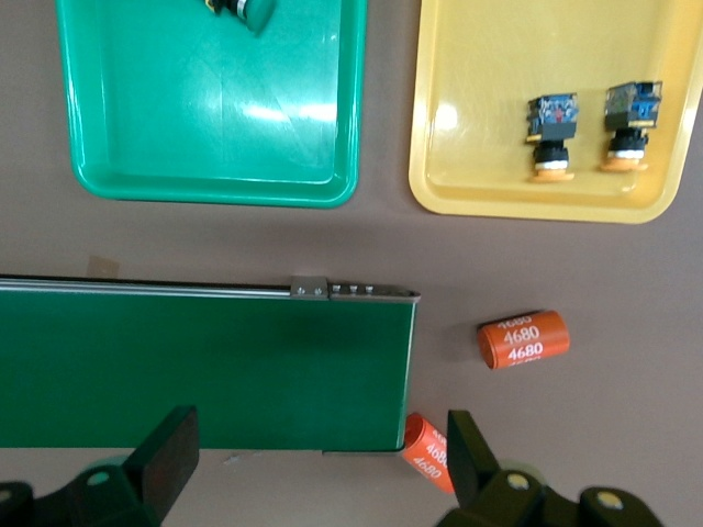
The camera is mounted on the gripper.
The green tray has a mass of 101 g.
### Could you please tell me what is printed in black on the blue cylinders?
The cylinders are actually orange, and the number 4680 is printed on them in white.

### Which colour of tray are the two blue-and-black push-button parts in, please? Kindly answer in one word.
Yellow

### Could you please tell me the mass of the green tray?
The green tray has a mass of 101 g.

### Please report the distance between the lens and pixel 154,118.
roughly 15.3 inches

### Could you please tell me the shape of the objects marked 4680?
They are cylindrical.

### How far does the long dark green conveyor at 208,362 lie from the point of view of this shot?
roughly 14.7 inches

